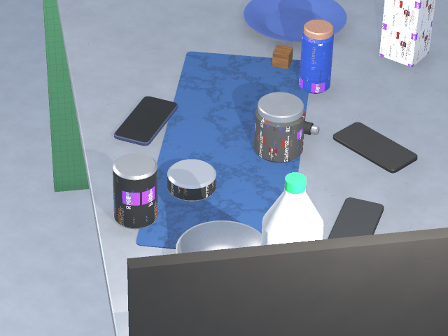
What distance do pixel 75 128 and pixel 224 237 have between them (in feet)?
4.702

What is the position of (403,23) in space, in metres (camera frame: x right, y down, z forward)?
(0.351, -0.283, 2.809)

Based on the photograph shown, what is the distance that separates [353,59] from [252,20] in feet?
0.768

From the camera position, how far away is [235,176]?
253.8cm

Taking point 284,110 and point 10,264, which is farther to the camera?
point 10,264

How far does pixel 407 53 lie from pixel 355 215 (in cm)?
51.9

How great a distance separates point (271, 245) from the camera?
1803 mm

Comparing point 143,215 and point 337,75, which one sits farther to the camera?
point 337,75

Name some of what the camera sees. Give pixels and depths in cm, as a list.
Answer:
- can (191, 180): 246.6 cm
- phone (375, 147): 260.9 cm

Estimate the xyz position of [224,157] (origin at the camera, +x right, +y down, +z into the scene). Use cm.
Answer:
(0.1, -1.8, 258.2)

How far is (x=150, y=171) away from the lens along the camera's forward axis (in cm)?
235.6

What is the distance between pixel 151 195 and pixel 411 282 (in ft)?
2.109

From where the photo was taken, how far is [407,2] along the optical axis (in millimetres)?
2779

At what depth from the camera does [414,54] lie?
111.68 inches

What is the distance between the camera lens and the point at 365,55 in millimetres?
2883

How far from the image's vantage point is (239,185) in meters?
2.515

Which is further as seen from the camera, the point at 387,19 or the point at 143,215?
the point at 387,19

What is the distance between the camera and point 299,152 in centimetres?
257.8
